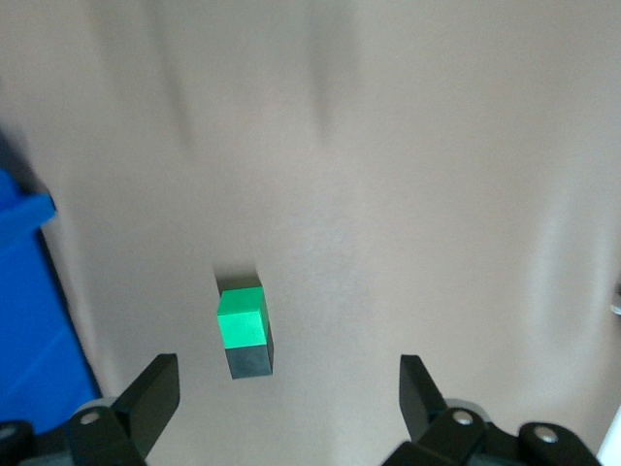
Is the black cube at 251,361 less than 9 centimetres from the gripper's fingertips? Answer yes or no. No
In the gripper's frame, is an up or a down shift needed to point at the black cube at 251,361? In the gripper's frame, the vertical direction toward the black cube at 251,361 is down.
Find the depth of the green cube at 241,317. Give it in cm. The green cube at 241,317 appears at a camera distance of 28.2 centimetres.
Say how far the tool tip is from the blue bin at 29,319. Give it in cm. The separation between the fingertips and the blue bin at 29,319 measures 21.6 centimetres.
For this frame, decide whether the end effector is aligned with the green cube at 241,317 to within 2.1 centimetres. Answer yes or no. No
